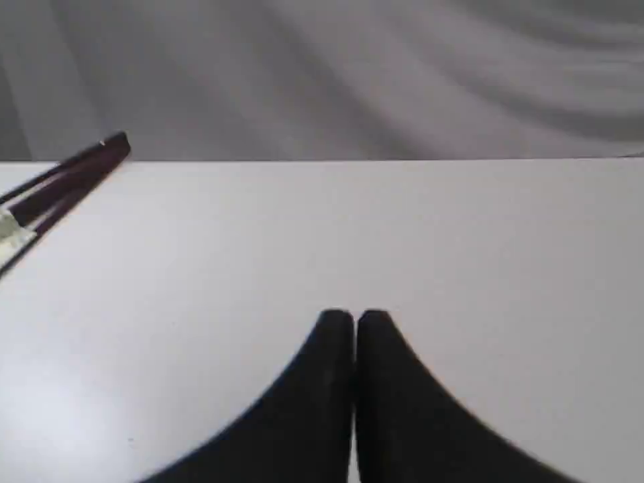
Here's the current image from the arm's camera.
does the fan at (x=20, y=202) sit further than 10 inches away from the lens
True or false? True
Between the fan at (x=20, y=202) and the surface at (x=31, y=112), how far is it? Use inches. ~42.5 inches
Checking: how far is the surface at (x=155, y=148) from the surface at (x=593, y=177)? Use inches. ~49.1 inches
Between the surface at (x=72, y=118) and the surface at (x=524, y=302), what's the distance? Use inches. My estimate is 53.7 inches.
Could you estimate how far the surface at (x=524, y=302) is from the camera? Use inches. I'd say 19.1 inches.
